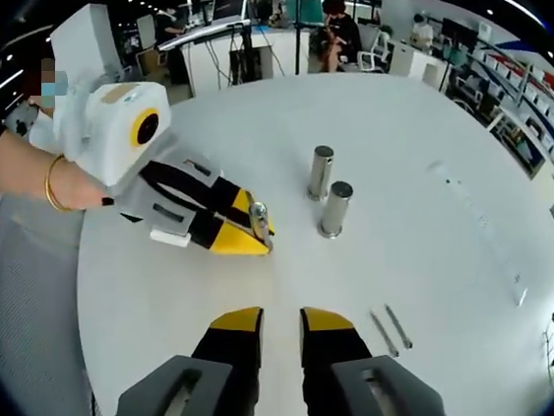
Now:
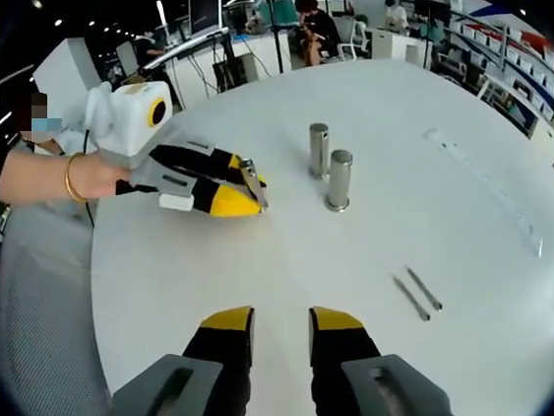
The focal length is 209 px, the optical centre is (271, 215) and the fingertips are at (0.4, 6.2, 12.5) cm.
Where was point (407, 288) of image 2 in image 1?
[382, 324]
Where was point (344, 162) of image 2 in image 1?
[344, 197]
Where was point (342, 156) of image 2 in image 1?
[343, 188]
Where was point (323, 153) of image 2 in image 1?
[324, 176]
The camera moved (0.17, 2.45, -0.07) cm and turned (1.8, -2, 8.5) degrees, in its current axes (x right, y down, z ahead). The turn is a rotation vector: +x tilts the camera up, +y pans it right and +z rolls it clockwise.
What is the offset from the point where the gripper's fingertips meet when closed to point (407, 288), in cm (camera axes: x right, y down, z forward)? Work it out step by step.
In image 1: (382, 324)
Lens distortion: too large to triangulate
Depth by eye: about 15.1 cm
Right of the camera: about 12.3 cm
Down from the camera: about 6.6 cm
Offset = (right, down, depth) - fingertips = (12.3, 6.6, 15.1) - (0.4, 6.2, 12.5) = (11.9, 0.4, 2.6) cm
Is that point where the fingertips would close? no
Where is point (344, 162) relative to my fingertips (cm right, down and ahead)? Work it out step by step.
In image 1: (344, 197)
Lens distortion: too large to triangulate
Depth by eye: about 16.2 cm
Right of the camera: about 6.1 cm
Down from the camera: about -4.4 cm
Offset = (right, down, depth) - fingertips = (6.1, -4.4, 16.2) - (0.4, 6.2, 12.5) = (5.7, -10.6, 3.7) cm
Is that point where the fingertips would close? no
